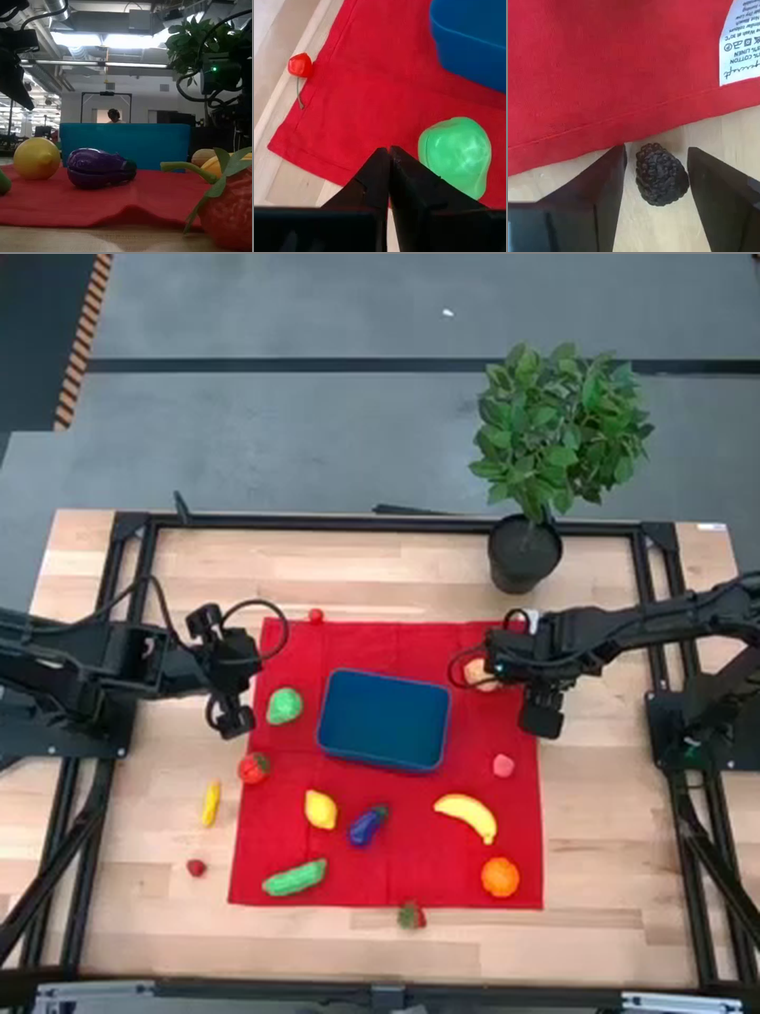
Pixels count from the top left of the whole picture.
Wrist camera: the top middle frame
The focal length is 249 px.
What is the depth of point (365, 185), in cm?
7.0
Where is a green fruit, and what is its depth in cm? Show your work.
Location: (458, 154)
Edges: (428, 128), (488, 170)
Size in the image = √((488 - 428)² + (170 - 128)²) = 73 px
True size ≈ 4.8 cm
Distance = focal length × true size / size in the image = 249 × 4.8 / 73 = 16.4 cm
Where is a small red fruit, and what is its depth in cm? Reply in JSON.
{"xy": [299, 65], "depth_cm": 24.0}
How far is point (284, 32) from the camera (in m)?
0.282
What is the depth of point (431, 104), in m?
0.216
